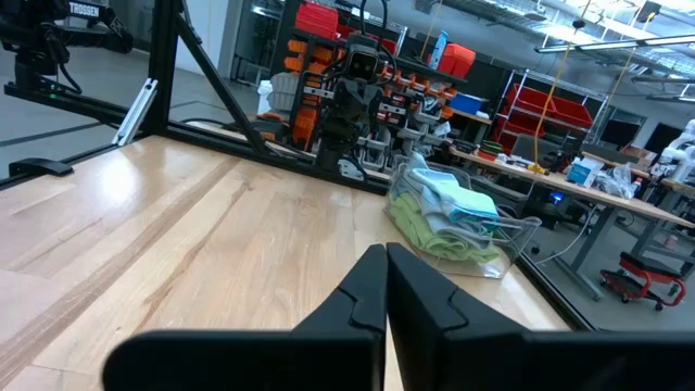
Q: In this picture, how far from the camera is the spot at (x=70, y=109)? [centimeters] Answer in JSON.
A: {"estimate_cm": 70.5}
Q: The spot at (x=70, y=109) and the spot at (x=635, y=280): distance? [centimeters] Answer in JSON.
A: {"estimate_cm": 388.2}
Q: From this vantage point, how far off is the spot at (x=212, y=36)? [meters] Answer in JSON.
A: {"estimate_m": 5.146}
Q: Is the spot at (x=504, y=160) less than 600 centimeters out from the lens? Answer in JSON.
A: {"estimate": true}
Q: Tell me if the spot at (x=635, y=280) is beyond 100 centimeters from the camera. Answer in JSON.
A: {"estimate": true}
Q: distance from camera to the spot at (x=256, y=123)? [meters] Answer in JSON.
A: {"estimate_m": 2.452}
